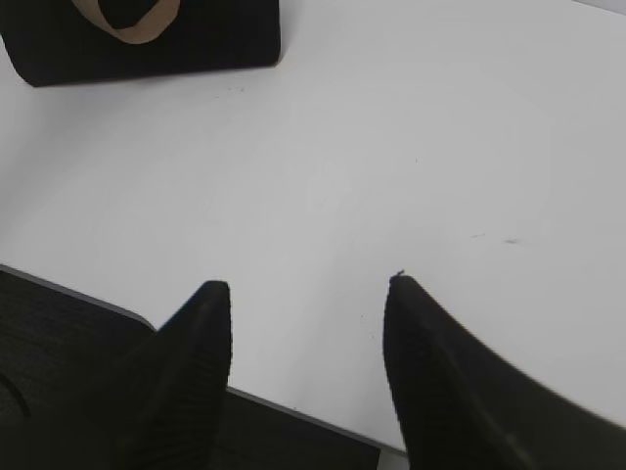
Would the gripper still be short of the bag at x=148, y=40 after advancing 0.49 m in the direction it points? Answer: nope
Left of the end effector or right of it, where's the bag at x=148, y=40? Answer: left
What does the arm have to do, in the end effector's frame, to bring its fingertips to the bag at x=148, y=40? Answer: 0.132 m left / 0.040 m up / 0.341 m forward
